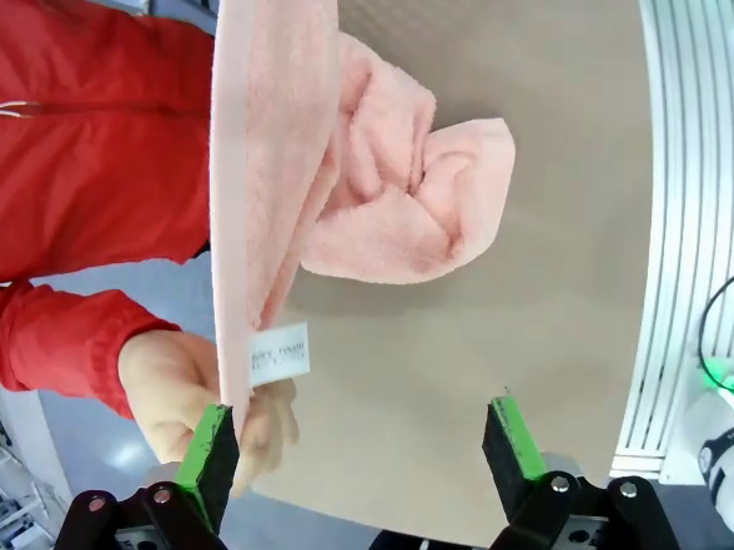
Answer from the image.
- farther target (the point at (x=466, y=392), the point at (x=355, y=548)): The point at (x=355, y=548)
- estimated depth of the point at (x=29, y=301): 38.0cm
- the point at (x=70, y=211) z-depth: 44.0cm
